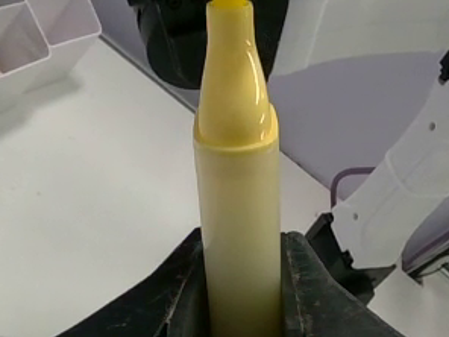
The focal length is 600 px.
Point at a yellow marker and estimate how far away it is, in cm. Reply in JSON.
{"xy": [234, 132], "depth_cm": 9.7}
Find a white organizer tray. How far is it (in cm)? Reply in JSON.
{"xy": [35, 22], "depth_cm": 53.2}
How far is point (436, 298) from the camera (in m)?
0.974
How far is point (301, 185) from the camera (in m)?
0.867
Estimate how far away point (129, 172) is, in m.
0.632
